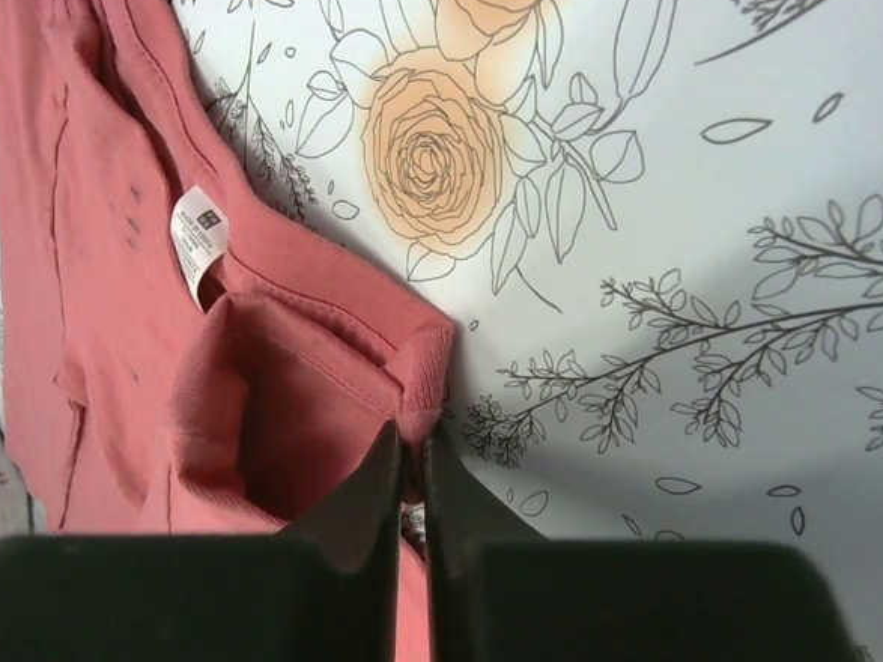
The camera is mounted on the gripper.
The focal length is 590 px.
Lining my fingers up with the white label at x=200, y=226 takes a sideways move of 6.5 cm left.
Projected onto the approach axis, the distance from the fingertips to the white label at x=200, y=226 comes to 6.3 cm.
